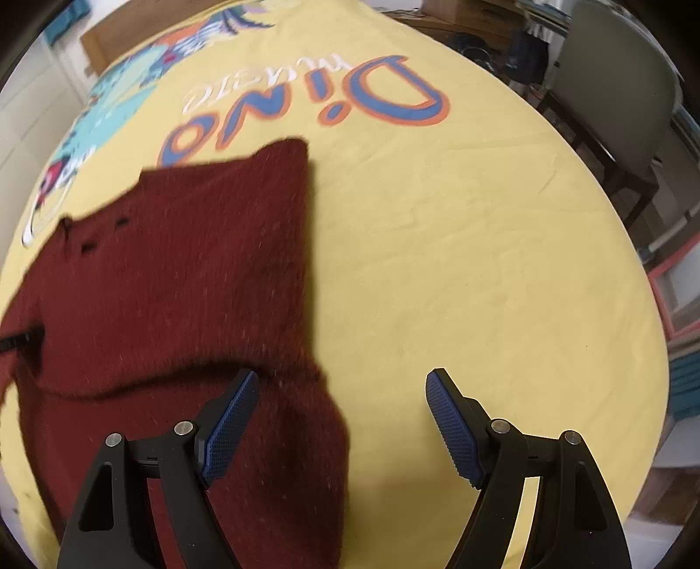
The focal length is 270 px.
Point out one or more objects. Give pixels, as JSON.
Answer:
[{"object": "grey chair", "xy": [613, 83]}]

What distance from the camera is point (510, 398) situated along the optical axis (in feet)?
0.469

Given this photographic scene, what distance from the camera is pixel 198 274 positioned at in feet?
0.535

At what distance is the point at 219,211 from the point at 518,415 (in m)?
0.250

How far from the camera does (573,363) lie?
14.5 cm

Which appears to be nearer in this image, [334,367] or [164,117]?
[334,367]

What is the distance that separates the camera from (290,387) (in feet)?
0.477

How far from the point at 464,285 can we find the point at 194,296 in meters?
0.179

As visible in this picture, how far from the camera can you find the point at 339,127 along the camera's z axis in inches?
8.72

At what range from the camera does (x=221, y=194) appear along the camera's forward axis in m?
0.177

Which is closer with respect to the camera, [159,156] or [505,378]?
[505,378]

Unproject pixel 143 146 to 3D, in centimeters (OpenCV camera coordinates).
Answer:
(-28.7, -21.8, 25.8)

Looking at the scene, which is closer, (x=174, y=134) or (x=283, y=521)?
(x=283, y=521)

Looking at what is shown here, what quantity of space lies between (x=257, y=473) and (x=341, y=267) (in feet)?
0.466

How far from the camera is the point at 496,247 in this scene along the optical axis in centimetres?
17.6

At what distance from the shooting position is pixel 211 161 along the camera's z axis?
0.221 meters

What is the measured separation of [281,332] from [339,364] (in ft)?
0.129

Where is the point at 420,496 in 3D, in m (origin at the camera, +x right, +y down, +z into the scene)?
(0.046, 0.119, 0.127)
